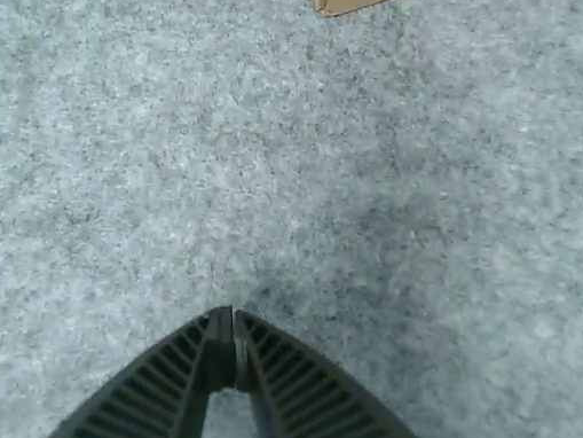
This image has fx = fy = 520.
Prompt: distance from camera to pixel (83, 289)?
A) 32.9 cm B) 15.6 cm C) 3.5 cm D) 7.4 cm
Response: B

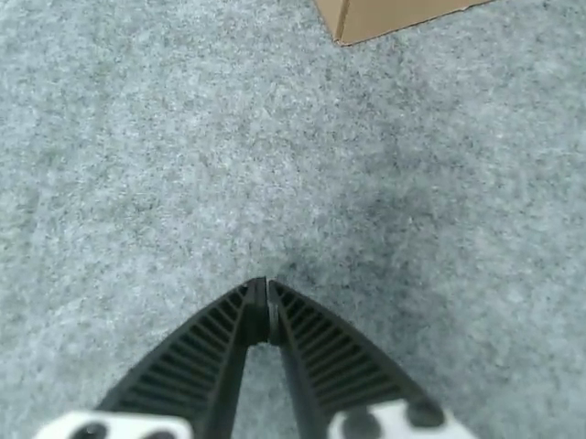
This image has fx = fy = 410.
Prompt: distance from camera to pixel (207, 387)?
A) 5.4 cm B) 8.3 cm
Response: B

